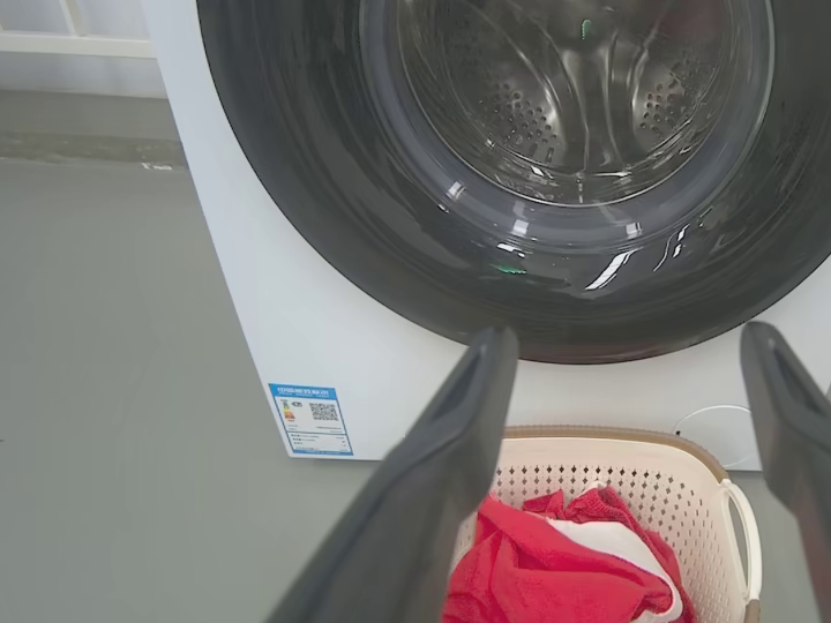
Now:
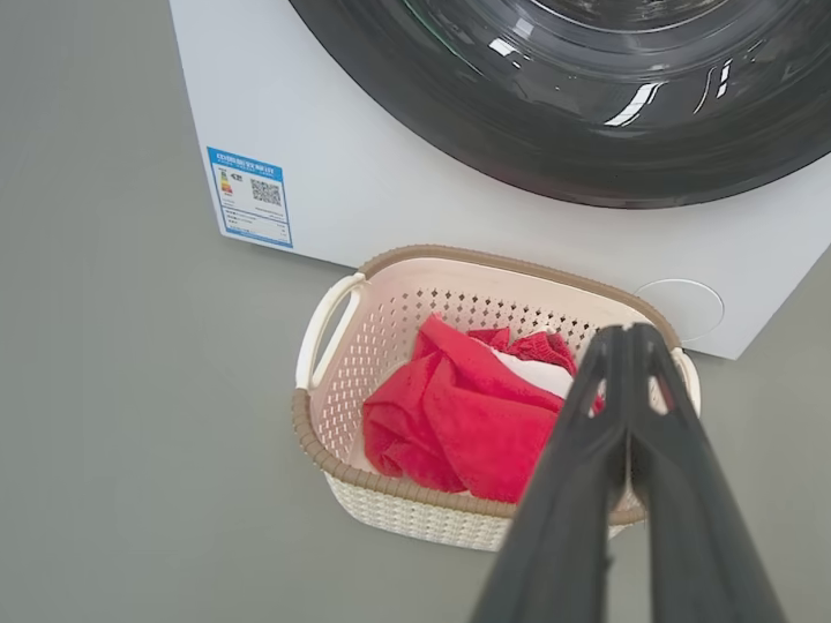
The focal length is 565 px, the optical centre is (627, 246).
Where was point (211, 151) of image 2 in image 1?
[272, 386]
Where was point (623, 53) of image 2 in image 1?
[607, 226]
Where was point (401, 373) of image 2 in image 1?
[466, 559]
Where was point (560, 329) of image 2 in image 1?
[610, 481]
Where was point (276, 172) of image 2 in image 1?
[330, 393]
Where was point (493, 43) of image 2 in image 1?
[498, 245]
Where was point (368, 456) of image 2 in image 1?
out of view
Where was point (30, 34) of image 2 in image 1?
[102, 300]
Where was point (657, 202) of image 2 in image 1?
[671, 347]
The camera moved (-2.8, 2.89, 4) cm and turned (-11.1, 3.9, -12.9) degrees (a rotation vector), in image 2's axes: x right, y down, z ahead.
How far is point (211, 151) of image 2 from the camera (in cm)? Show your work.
In image 1: (272, 386)
Lens distortion: too large to triangulate
Depth by eye ≈ 46.9 cm
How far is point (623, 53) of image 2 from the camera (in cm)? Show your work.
In image 1: (607, 226)
Lens distortion: small
Corrected for the turn = (607, 226) rotated by (11.1, -3.9, 12.9) degrees = (585, 106)
Disparity in y = 106 − 53 = 53 px
Pixels from centre = 106 − 246 = -140 px
Depth = (focal length × move down − pixels from centre × move ahead) / disparity = (565 × 2.89 − (-140) × 4) / 53 = (1632.85 − (-560)) / 53 = 2192.85 / 53 = 41.4 cm
